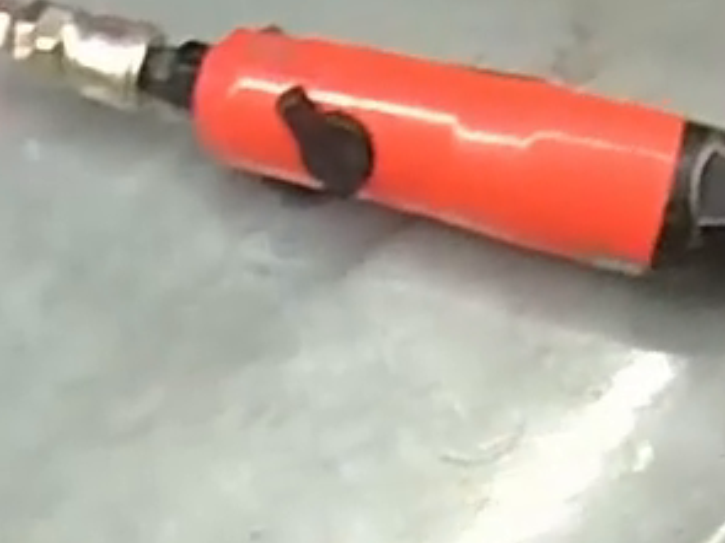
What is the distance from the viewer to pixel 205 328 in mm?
389

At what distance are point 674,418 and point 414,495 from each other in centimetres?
6.8

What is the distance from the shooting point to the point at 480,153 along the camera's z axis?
363 millimetres

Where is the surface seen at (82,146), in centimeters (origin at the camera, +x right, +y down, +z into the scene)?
(-7.5, -3.4, 41.3)

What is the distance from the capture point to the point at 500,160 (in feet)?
1.190

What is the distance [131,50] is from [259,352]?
8.3 cm

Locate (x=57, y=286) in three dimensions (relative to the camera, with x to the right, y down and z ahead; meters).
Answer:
(-0.079, 0.004, 0.398)

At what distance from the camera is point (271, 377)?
1.255ft

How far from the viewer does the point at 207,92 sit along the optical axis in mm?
383

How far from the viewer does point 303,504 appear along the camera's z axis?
1.201ft

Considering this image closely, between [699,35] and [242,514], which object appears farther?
[699,35]

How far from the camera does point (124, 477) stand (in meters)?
0.373

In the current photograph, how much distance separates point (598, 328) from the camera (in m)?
0.387

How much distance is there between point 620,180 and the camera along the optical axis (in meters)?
0.358

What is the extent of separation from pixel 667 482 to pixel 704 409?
23mm

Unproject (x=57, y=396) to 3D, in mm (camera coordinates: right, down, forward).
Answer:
(-76, 31, 384)

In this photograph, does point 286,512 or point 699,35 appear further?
point 699,35

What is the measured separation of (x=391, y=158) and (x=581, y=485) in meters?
0.093

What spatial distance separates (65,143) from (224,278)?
0.060 metres

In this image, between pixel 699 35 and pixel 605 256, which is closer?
pixel 605 256

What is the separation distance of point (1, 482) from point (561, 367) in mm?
141
